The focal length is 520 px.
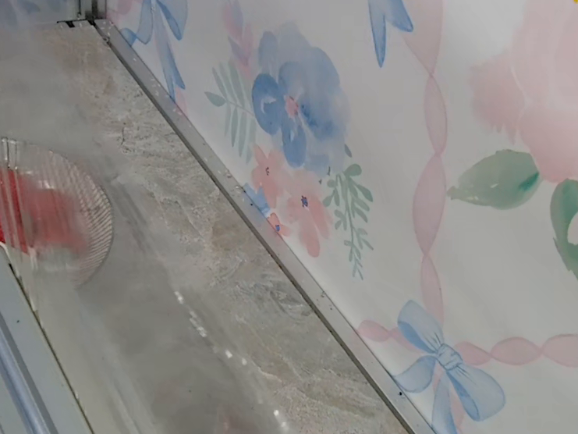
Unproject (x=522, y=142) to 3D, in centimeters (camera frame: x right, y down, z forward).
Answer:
(18.9, -5.7, 40.7)

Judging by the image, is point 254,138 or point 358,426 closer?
point 358,426

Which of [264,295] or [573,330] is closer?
[573,330]

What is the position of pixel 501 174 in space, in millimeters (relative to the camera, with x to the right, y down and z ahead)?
(180, -34, 428)

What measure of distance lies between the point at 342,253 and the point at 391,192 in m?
0.11

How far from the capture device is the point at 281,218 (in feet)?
2.25

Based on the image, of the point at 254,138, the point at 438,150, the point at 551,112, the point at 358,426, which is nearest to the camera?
the point at 551,112

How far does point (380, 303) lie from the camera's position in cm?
58.8

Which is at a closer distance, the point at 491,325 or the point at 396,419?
the point at 491,325

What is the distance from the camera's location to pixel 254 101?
0.66 meters

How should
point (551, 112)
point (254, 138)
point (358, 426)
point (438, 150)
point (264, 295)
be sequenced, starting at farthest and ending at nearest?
point (254, 138) > point (264, 295) > point (358, 426) > point (438, 150) > point (551, 112)

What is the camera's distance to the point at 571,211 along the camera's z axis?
1.267ft

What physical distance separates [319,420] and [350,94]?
1.013ft

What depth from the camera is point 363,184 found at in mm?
559

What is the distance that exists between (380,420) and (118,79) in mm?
528

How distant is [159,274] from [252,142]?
19.3cm

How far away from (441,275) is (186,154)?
0.36 meters

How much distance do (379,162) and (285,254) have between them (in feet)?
0.61

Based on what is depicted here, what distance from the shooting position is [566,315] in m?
0.41

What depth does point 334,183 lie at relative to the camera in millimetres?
593

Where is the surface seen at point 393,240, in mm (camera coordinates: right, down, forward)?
(112, 24, 547)

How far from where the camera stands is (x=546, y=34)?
0.37m

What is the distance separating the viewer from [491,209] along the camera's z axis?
0.44 metres
